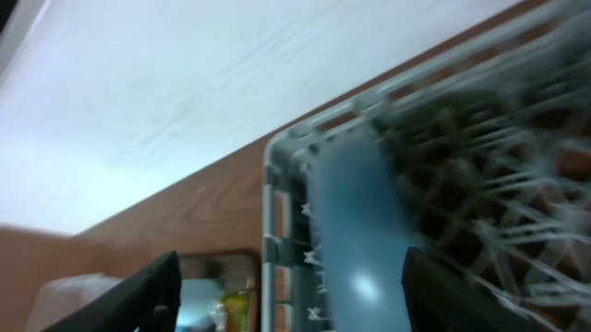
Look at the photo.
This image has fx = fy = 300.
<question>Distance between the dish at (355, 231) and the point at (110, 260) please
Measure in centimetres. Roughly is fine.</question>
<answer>Around 79 cm</answer>
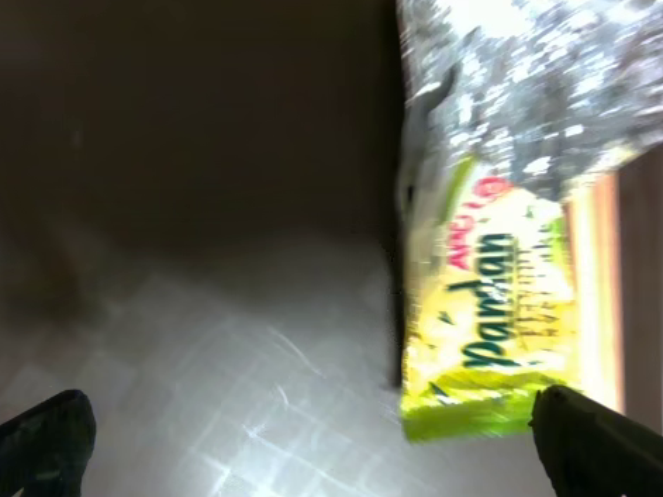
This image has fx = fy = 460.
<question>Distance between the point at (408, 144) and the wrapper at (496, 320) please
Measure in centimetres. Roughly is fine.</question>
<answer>Around 6 cm</answer>
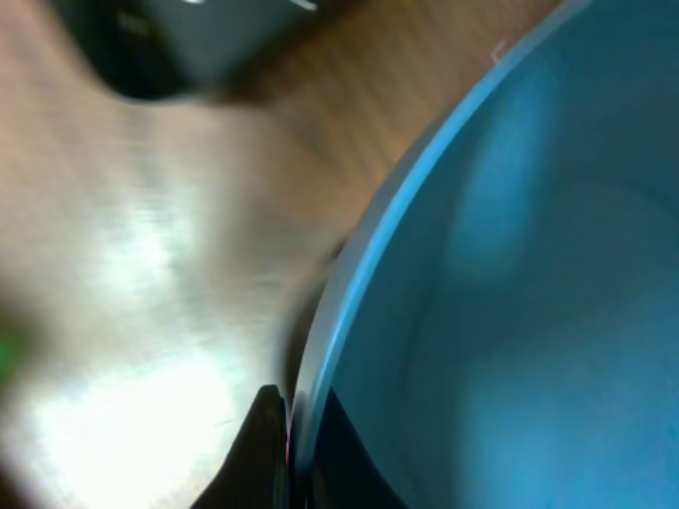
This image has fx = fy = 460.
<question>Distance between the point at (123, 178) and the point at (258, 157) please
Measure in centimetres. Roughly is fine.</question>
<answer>Around 5 cm</answer>
